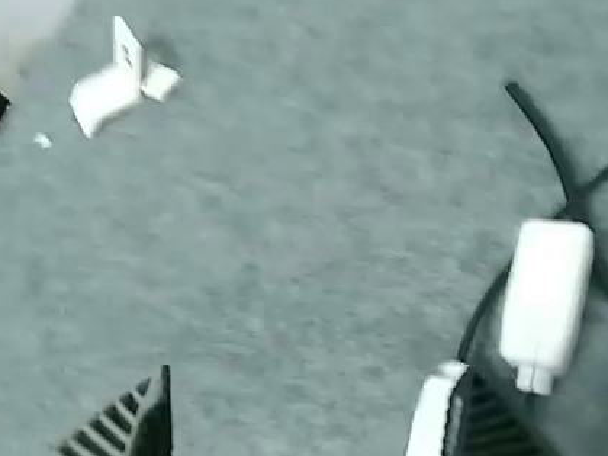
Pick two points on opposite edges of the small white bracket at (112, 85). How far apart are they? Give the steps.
Physical size: about 5.8 cm
Edges: (77, 122), (146, 51)
Size in the image = sqrt((146 - 77)^2 + (122 - 51)^2) = 99 px
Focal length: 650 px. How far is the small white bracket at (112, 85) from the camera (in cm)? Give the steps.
Depth = focal length * physical size / size in the image = 650 * 5.8 / 99 = 38.1 cm
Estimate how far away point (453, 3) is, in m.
0.313
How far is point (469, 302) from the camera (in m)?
0.252
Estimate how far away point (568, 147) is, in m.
0.259
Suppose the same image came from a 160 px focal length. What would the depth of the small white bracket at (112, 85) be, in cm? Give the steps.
Depth = focal length * physical size / size in the image = 160 * 5.8 / 99 = 9.4 cm
